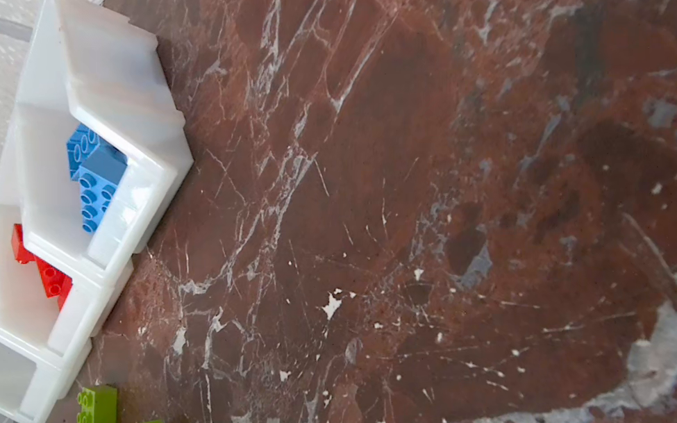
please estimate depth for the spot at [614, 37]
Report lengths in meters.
0.148
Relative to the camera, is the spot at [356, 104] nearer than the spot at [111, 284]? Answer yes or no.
Yes.
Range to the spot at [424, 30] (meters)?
0.200
